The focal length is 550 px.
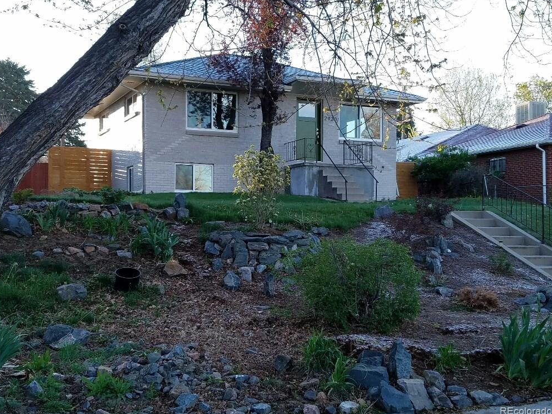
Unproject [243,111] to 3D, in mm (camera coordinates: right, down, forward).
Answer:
(-1099, -3203, 18549)

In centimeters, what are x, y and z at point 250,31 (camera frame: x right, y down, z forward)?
(-39, -261, 820)

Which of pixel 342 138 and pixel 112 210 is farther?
pixel 342 138

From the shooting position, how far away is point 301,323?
19.6 feet

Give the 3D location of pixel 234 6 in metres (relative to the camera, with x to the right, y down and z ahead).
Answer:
(-0.59, -2.82, 7.76)

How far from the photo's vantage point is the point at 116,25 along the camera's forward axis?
4.34 m

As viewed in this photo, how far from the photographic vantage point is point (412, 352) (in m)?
5.01

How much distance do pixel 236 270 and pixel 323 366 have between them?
161 inches

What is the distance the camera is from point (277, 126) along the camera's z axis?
1907 cm

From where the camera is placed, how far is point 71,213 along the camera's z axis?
31.1ft

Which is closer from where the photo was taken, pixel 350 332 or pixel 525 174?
pixel 350 332

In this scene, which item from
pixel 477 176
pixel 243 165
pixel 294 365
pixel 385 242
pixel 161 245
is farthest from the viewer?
pixel 477 176

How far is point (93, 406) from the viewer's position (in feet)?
12.8

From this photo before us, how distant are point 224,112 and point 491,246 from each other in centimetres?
1006

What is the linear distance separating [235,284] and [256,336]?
87.6 inches

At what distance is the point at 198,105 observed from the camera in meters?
18.1

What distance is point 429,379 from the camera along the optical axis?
4.49m

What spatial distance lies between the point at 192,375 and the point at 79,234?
5.17 m

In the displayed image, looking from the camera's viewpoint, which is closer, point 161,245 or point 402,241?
point 161,245

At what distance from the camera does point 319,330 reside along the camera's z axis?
573 cm

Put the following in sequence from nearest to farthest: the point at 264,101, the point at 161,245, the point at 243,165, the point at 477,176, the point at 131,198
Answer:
1. the point at 161,245
2. the point at 243,165
3. the point at 131,198
4. the point at 264,101
5. the point at 477,176

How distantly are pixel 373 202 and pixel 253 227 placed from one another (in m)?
5.61

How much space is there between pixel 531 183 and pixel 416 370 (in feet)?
66.6
